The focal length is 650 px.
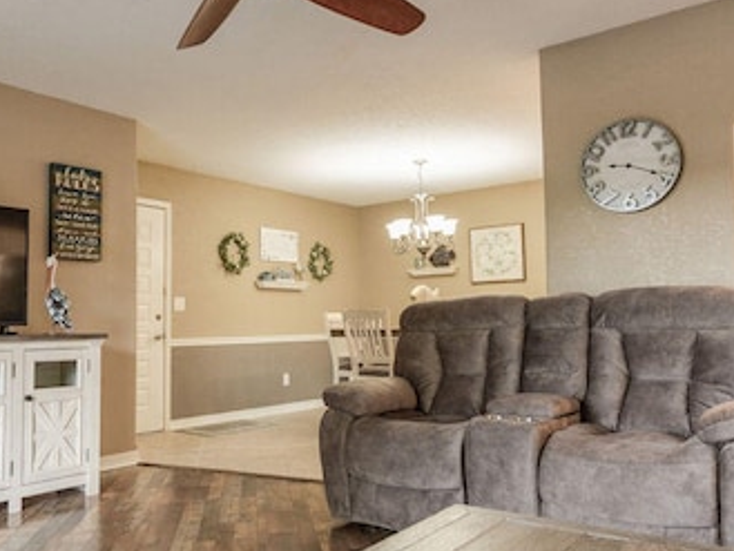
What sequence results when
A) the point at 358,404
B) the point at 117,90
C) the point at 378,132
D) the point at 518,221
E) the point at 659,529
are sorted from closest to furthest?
the point at 659,529
the point at 358,404
the point at 117,90
the point at 378,132
the point at 518,221

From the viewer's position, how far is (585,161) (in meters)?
3.62

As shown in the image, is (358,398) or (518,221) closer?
(358,398)

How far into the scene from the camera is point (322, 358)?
7792 mm

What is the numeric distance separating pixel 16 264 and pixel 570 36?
335 cm

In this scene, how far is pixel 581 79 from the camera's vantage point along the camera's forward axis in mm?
3705

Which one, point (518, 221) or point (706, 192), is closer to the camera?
point (706, 192)

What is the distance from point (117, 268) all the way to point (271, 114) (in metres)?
1.56

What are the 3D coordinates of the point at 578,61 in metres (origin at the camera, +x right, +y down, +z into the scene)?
(1.14, -1.17, 3.72)

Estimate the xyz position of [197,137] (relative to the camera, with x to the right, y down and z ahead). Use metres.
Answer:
(-1.38, -1.11, 5.17)

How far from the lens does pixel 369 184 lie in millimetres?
7185

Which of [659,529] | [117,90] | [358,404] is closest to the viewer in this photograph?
[659,529]

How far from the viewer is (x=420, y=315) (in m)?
3.71

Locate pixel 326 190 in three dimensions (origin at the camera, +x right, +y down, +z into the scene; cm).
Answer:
(-49, -97, 748)

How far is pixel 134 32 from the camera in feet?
10.8

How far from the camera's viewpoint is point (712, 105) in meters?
3.33

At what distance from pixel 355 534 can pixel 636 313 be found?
163cm

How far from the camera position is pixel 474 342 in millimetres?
3460

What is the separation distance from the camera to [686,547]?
1587mm

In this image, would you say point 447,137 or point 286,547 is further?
point 447,137

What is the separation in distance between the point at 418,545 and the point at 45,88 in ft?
12.2

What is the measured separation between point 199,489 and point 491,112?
3293mm

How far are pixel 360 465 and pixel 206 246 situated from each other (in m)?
3.90
